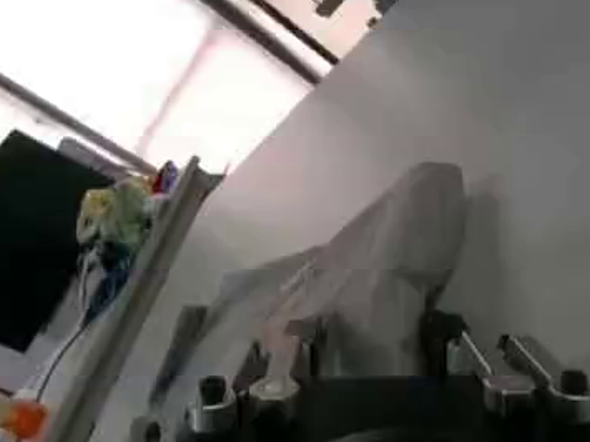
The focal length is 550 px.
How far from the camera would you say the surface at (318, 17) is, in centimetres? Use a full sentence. Along the camera's viewing axis, the surface at (318, 17) is 137.3 centimetres out.
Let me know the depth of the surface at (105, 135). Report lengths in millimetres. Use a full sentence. The camera sees the surface at (105, 135) at a depth of 3135 millimetres.
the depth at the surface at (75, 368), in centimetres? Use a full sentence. The surface at (75, 368) lies at roughly 114.4 centimetres from the camera.
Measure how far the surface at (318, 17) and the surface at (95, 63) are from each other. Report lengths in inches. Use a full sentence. The actual distance between the surface at (318, 17) and the surface at (95, 63) is close to 67.0 inches.
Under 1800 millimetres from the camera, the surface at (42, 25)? No
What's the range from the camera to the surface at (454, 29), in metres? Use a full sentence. The camera sees the surface at (454, 29) at a depth of 0.368 metres.
